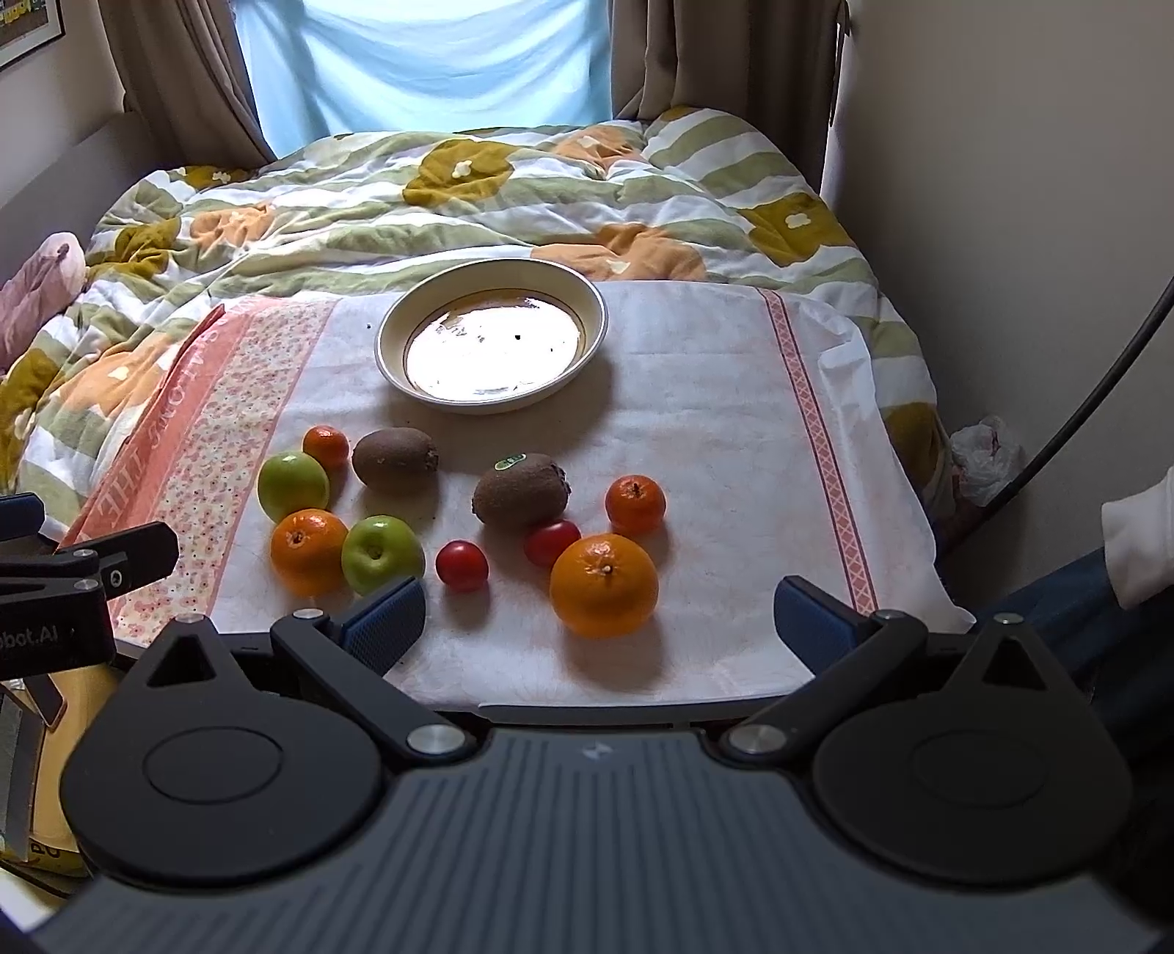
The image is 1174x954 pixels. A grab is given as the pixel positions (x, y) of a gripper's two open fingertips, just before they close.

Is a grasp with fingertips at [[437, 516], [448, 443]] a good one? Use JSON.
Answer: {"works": false, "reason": "slips"}

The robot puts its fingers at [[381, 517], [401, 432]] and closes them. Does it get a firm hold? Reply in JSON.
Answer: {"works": true}

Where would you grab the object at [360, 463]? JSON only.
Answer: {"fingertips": [[346, 468], [457, 465]]}

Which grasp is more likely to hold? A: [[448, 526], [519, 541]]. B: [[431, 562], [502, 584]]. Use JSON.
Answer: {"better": "B", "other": "misses"}

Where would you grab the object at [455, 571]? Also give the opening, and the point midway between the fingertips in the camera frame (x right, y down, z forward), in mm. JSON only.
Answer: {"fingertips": [[429, 591], [501, 556]], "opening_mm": 53, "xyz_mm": [-82, 78, 339]}

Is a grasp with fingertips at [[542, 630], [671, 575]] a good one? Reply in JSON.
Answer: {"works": true}

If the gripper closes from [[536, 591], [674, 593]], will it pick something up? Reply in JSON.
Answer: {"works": true}

